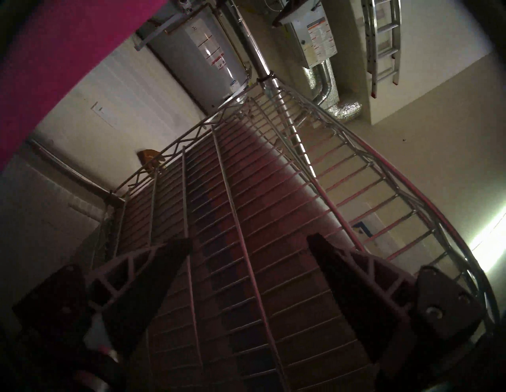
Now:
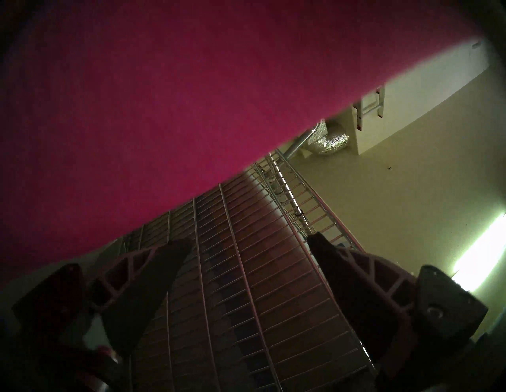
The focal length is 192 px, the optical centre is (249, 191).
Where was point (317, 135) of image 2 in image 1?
[328, 103]
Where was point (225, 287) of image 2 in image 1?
[226, 311]
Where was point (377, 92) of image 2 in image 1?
[392, 57]
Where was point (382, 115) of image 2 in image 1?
[397, 83]
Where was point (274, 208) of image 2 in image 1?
[301, 184]
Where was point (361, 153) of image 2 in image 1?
[374, 124]
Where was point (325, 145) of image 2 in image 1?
[336, 113]
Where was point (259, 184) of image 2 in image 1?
[275, 147]
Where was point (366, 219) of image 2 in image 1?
[379, 193]
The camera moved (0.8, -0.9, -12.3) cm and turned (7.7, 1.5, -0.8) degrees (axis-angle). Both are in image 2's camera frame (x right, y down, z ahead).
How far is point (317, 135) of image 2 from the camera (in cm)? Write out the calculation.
In image 1: (328, 103)
Lens distortion: small
Corrected for the turn = (328, 103) rotated by (-7.7, -1.5, 0.8) degrees = (319, 134)
Shift in x = 319 - 317 = 2 px, too small to triangulate
Depth ~ 257.2 cm
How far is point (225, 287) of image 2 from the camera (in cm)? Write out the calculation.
In image 1: (226, 311)
Lens distortion: too large to triangulate
Depth ~ 27.9 cm
